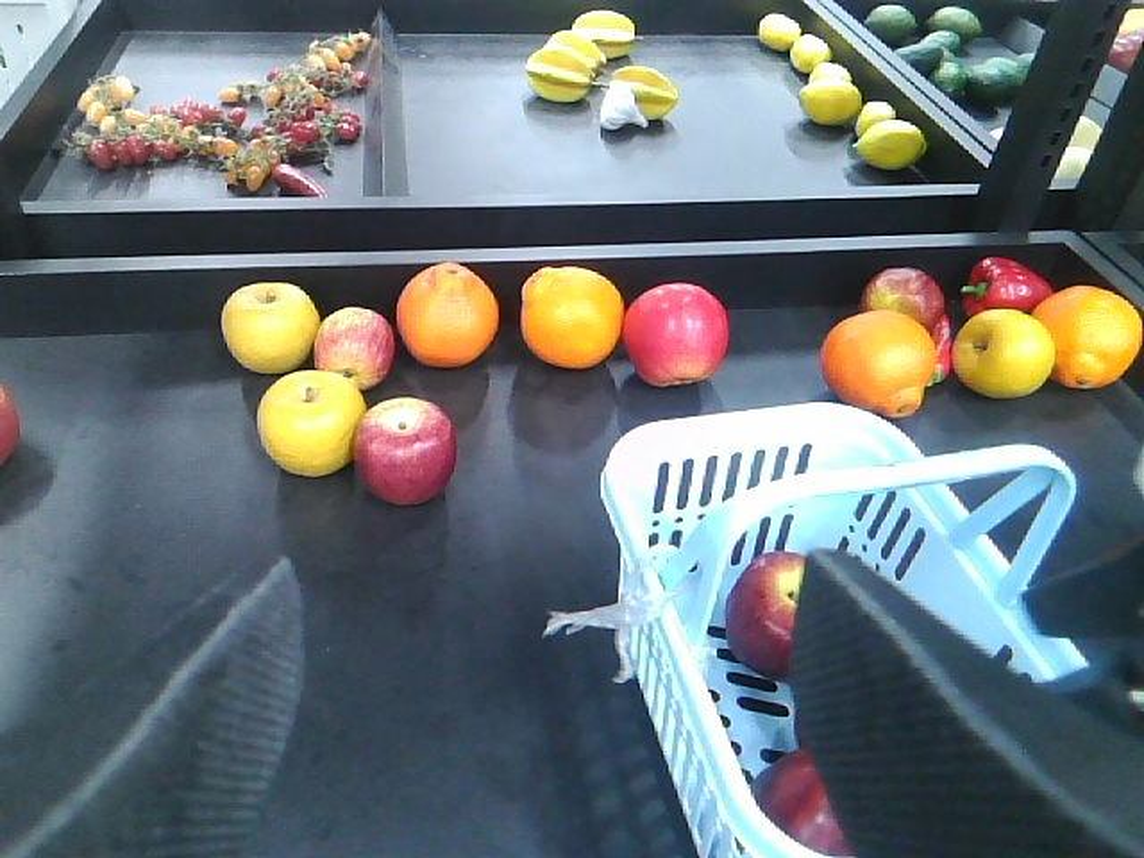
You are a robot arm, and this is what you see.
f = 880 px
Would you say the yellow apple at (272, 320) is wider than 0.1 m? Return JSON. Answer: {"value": false}
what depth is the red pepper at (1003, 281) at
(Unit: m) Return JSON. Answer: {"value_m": 0.860}
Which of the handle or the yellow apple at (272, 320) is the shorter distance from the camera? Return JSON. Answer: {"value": "handle"}
